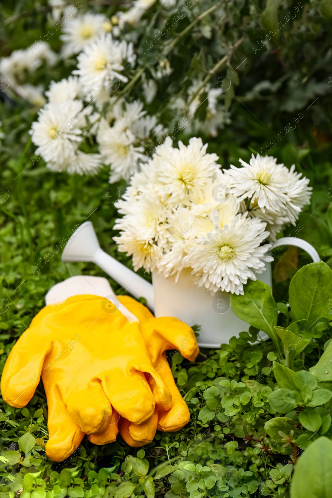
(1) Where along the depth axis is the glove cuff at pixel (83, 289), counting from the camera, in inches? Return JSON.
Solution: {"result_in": 26.6}
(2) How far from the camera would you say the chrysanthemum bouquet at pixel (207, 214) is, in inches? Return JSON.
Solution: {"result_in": 25.0}
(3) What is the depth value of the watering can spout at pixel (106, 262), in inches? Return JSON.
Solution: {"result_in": 27.8}
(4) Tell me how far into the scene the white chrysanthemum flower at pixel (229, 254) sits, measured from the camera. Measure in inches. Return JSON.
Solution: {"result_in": 24.2}
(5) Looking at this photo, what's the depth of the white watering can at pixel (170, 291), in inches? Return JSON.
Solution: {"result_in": 25.7}
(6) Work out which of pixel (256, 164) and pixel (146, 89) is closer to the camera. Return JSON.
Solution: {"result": "pixel (256, 164)"}
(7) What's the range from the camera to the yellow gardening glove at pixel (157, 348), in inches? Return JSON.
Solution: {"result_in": 24.7}
